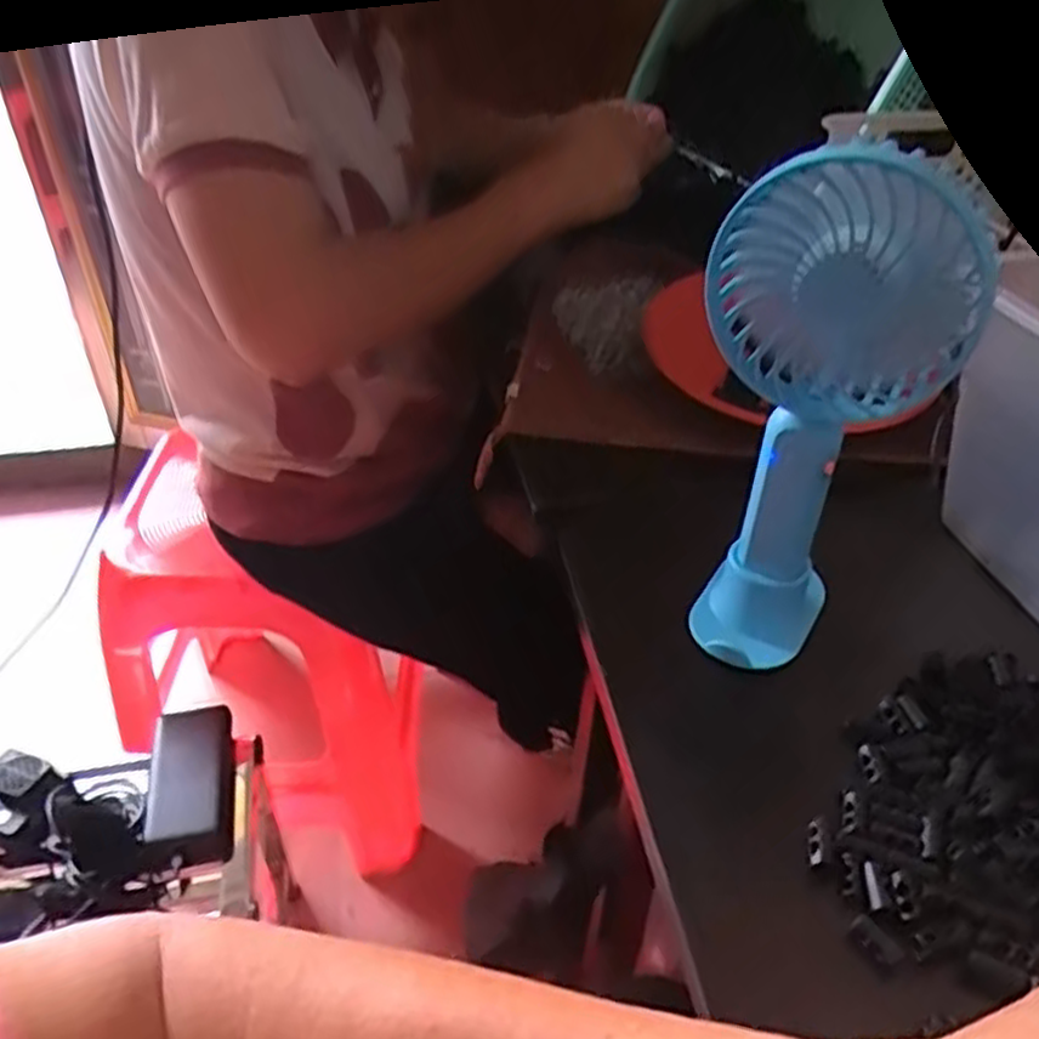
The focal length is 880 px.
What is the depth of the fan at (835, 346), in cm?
36.3
